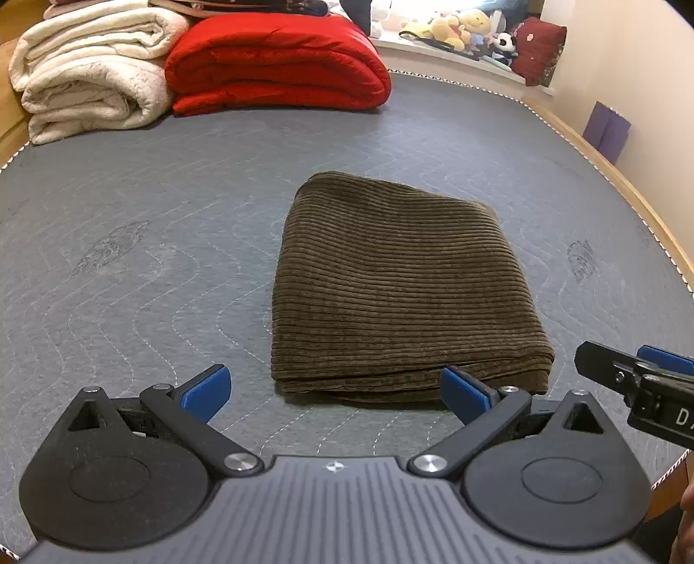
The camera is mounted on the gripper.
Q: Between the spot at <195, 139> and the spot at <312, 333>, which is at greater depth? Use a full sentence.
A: For the spot at <195, 139> versus the spot at <312, 333>, the deeper object is the spot at <195, 139>.
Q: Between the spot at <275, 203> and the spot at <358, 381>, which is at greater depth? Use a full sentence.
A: For the spot at <275, 203> versus the spot at <358, 381>, the deeper object is the spot at <275, 203>.
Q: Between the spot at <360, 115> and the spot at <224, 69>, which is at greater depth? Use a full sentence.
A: For the spot at <360, 115> versus the spot at <224, 69>, the deeper object is the spot at <360, 115>.
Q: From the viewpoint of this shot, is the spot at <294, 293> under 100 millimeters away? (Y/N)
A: N.
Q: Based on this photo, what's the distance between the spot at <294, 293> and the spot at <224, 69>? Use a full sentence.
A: The distance from the spot at <294, 293> to the spot at <224, 69> is 652 millimeters.
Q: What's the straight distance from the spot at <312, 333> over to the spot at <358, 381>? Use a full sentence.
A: The spot at <312, 333> and the spot at <358, 381> are 60 millimeters apart.
